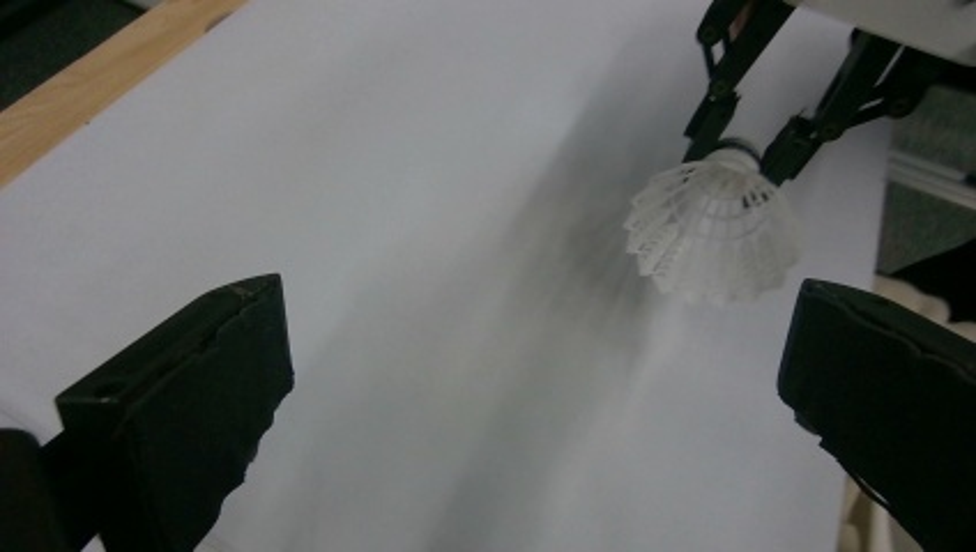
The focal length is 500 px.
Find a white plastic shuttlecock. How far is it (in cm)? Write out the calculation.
Location: (712, 242)
Edges: (640, 266), (784, 200)
Apparent size = √((784 − 640)² + (266 − 200)²) = 158 px
Real size ≈ 6.4 cm
Depth = focal length × real size / apparent size = 500 × 6.4 / 158 = 20.3 cm
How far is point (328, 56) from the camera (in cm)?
38.0
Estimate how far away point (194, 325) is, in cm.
6.9
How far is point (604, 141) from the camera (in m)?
0.336
